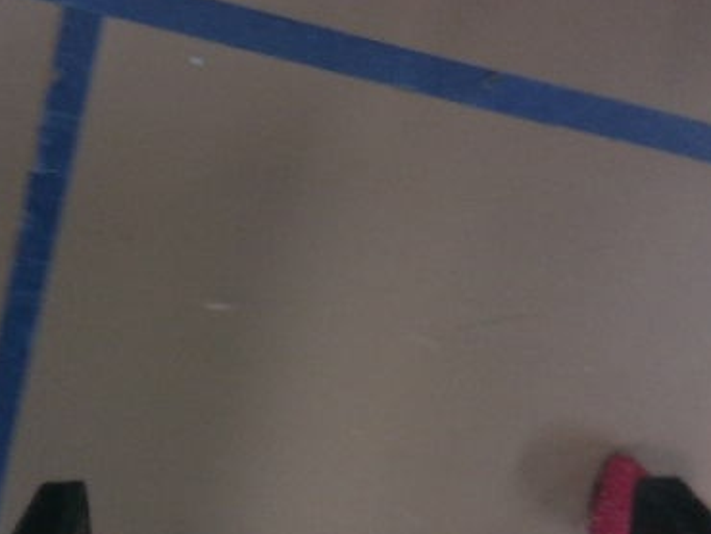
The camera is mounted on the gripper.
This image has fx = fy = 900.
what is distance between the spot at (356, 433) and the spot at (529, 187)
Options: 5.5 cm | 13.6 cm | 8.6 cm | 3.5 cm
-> 8.6 cm
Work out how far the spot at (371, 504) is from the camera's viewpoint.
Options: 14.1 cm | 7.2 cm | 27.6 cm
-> 27.6 cm
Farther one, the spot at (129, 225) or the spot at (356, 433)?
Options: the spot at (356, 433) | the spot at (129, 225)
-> the spot at (356, 433)
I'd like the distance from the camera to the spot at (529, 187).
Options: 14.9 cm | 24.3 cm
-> 24.3 cm
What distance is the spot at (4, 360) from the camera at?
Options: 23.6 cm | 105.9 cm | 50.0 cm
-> 23.6 cm
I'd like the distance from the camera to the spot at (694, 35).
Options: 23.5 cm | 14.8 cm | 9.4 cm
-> 23.5 cm
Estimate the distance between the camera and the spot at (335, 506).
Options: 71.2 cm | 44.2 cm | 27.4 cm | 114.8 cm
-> 27.4 cm
